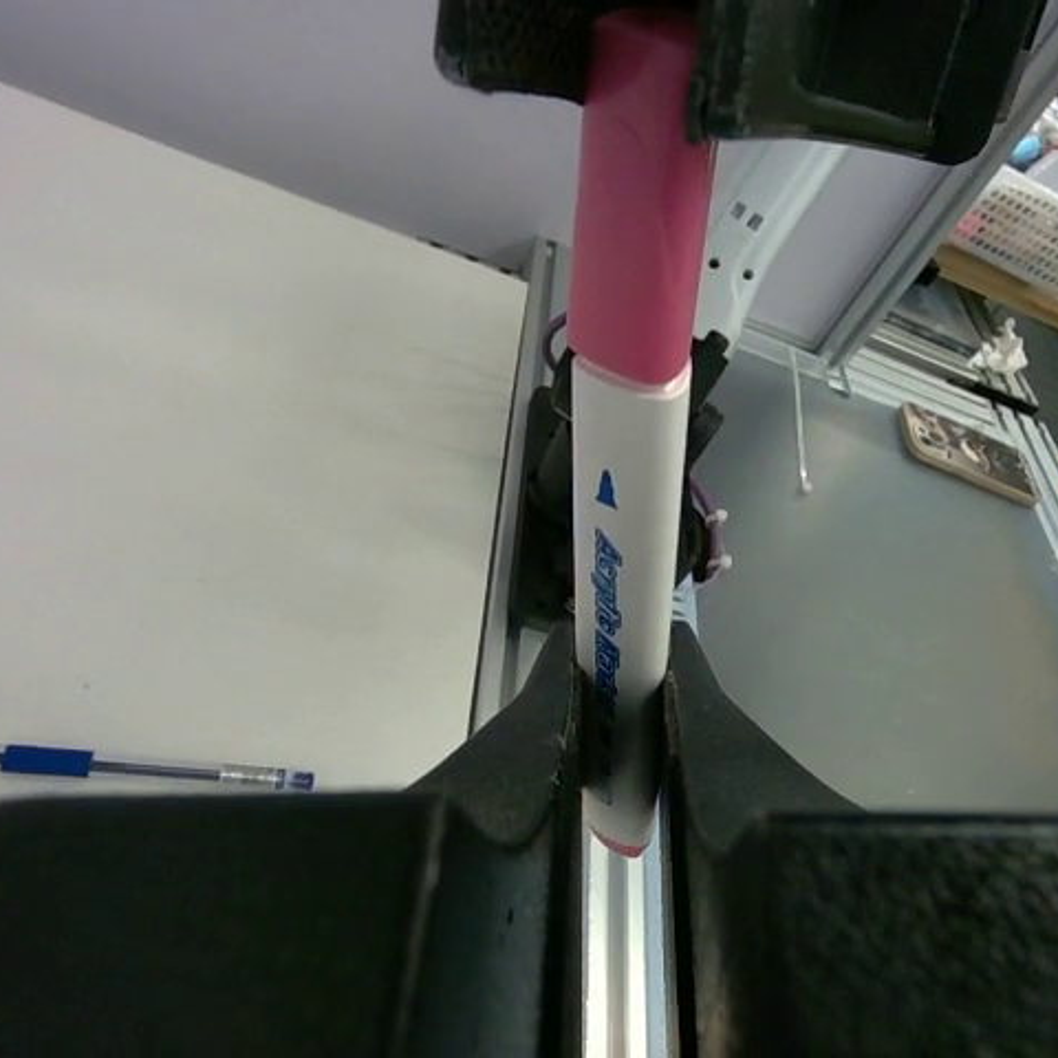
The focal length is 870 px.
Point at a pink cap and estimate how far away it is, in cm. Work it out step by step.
Position in the image: (646, 181)
Edges: (579, 193), (709, 203)
Span in pixels = sqrt((709 - 579)^2 + (203 - 193)^2) = 130 px
Real span ≈ 1.1 cm
Depth = focal length * real span / span in pixels = 870 * 1.1 / 130 = 7.4 cm
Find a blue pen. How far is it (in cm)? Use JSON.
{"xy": [9, 759], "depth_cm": 32.7}
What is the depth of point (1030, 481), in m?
0.82
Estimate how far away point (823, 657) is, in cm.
56.4
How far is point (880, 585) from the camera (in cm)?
63.9
